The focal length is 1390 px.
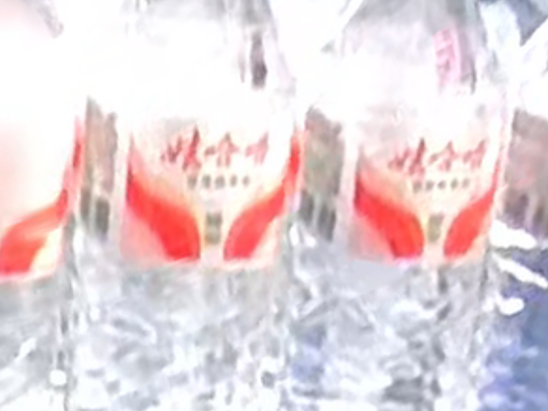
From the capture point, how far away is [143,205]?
42.7 cm

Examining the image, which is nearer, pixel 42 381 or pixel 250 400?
pixel 42 381

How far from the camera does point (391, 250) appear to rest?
0.463 metres

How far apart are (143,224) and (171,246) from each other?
11 mm

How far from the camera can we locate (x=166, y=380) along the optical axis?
1.478ft

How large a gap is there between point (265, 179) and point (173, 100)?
39 millimetres

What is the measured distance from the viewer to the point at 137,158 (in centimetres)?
42.2

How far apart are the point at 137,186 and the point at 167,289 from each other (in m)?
0.035

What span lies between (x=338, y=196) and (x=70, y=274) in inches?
3.66

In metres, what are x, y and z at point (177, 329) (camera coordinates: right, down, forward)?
(-0.031, 0.039, 0.443)

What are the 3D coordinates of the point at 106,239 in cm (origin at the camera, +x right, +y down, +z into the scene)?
(-5.2, 1.0, 43.1)

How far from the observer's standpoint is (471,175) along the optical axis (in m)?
0.463

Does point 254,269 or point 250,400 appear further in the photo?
point 250,400

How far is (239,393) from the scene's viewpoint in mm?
479

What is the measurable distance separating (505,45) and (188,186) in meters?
0.156

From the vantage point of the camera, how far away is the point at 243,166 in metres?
0.428

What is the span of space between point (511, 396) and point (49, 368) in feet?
0.625

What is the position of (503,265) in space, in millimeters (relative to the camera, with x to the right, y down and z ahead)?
(85, 22, 523)

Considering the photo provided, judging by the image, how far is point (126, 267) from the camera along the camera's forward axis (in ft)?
1.417

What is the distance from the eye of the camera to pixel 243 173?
42.8 centimetres
